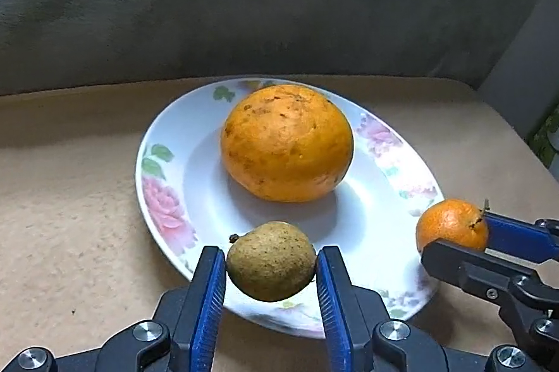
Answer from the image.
To make space for a caption beside the small orange fruit at (456, 221), away from the small brownish-green fruit at (270, 263), should the image be padded on the right or left edge?
right

If the small brownish-green fruit at (270, 263) were knocked directly away from the small orange fruit at (456, 221), would it slide toward the right or left edge of the picture?
left

